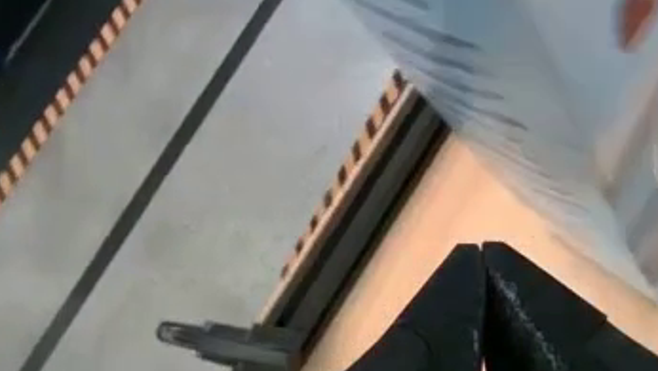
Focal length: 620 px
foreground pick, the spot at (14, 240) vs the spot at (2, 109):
The spot at (14, 240)
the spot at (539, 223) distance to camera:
25 cm
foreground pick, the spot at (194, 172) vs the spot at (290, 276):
The spot at (290, 276)
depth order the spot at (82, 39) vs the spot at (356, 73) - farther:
The spot at (82, 39)
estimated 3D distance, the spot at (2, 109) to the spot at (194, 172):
100 cm
